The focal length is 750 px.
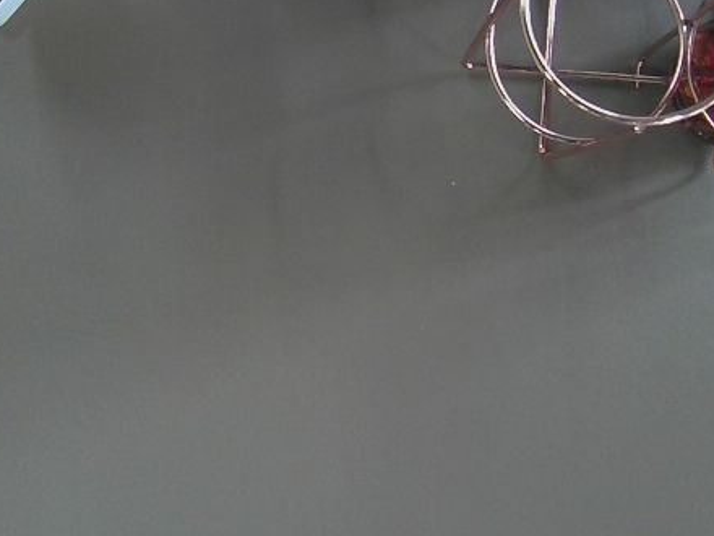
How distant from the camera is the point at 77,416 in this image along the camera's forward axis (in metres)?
0.377

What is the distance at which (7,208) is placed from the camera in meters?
0.373

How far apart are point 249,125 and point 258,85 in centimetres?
2.1

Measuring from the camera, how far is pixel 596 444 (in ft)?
1.272

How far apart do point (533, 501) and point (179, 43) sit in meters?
0.291

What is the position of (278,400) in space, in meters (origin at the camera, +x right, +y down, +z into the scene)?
(-0.039, 0.066, 0.381)

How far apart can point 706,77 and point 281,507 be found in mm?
285

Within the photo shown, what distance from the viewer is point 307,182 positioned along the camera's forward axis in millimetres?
378

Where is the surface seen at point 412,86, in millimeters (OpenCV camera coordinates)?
(28, -92, 379)

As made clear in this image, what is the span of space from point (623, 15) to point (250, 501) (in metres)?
0.310

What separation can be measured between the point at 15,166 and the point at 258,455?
18.9 centimetres

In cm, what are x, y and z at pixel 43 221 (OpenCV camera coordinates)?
(-15.7, -2.3, 37.4)

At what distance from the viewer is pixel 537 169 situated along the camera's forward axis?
15.08 inches

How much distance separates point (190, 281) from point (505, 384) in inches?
6.55

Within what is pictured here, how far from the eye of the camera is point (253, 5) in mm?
374

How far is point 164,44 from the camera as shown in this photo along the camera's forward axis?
373mm

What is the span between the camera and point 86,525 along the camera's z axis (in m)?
0.379

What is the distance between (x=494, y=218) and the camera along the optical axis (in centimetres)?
38.3
